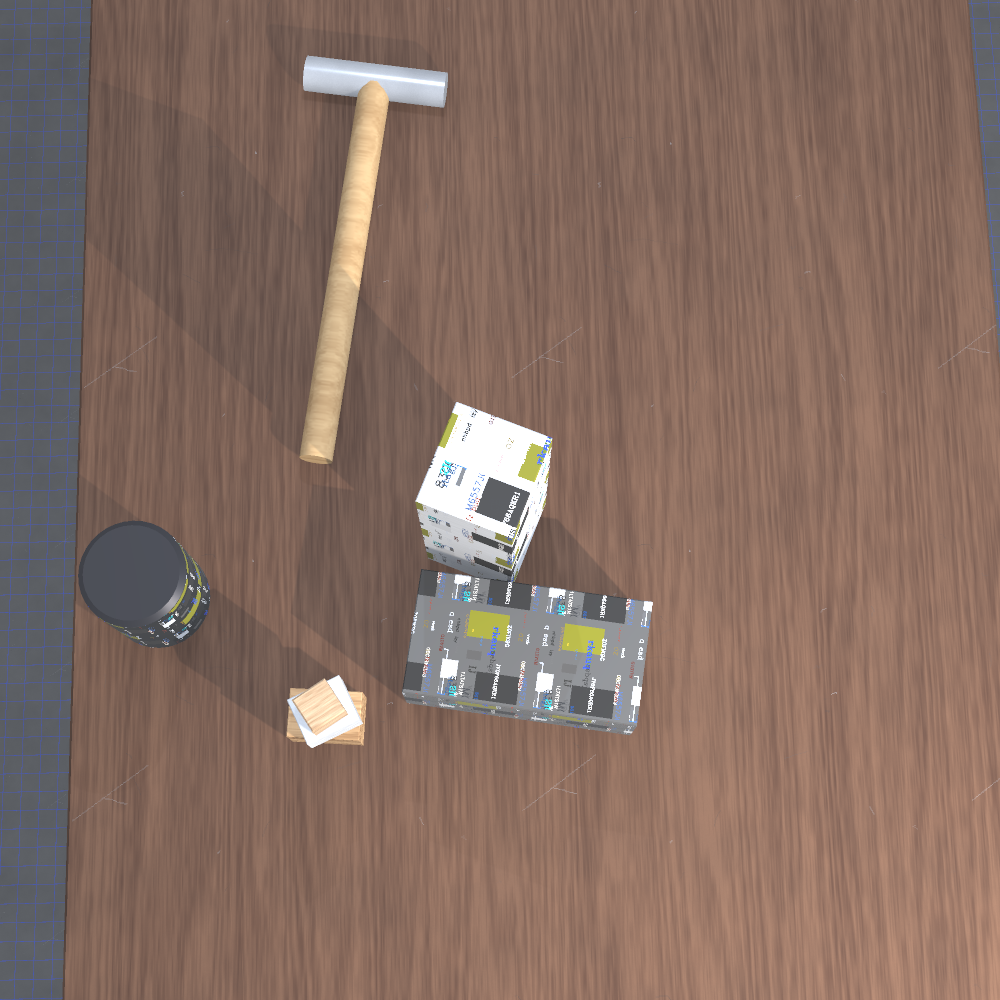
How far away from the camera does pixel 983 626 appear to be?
1326 mm

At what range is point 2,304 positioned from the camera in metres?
2.278

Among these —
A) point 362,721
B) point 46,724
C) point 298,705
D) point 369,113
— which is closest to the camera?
point 298,705

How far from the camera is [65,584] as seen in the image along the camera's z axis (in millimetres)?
2200

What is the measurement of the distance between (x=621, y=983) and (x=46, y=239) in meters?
1.395

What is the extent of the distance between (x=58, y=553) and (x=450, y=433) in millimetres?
1176

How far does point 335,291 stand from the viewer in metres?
1.357

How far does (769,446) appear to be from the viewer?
1.356 meters

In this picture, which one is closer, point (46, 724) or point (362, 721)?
point (362, 721)

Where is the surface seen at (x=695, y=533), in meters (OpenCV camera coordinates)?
(0.146, 0.025, 1.342)

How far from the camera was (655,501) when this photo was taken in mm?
1347

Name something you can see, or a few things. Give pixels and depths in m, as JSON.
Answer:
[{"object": "box", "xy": [527, 652], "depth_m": 1.251}, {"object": "can", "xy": [144, 584], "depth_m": 1.223}]

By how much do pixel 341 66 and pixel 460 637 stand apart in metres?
0.464

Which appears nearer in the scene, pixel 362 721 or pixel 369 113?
pixel 362 721

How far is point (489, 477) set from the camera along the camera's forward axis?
1148 millimetres

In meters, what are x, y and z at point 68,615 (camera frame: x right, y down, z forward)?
(-0.525, 0.141, 2.192)

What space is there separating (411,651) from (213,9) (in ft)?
1.820

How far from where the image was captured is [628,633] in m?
1.254
